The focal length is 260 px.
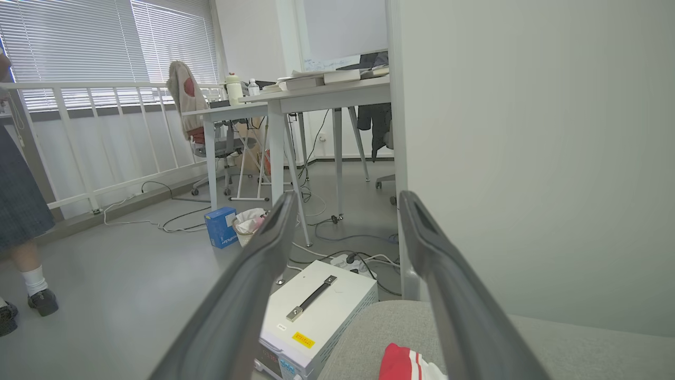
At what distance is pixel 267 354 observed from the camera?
65.8 cm

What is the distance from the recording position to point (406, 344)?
0.361 m

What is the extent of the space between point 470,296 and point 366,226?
1.471 m

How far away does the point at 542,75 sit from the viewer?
435 millimetres

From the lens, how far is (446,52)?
1.633 ft

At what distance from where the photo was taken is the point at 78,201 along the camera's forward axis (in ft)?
6.384

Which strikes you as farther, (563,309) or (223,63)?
(223,63)

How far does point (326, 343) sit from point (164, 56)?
2903mm

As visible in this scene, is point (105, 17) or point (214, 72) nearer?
point (105, 17)

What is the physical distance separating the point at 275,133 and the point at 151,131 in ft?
6.924

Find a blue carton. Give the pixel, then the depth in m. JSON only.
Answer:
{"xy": [220, 227], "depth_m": 1.435}

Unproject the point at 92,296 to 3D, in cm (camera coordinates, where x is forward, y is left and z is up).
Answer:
(113.5, 112.9, -53.2)

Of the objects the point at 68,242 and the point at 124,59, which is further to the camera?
the point at 124,59

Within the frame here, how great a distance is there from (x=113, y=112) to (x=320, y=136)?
1.998 metres

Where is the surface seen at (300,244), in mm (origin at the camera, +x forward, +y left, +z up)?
(1383, 190, -336)

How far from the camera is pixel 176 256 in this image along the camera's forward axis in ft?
4.621

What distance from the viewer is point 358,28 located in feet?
7.978

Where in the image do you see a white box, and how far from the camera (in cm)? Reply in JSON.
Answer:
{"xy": [317, 312], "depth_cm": 69.7}

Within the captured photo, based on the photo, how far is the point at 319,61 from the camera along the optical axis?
2.786m
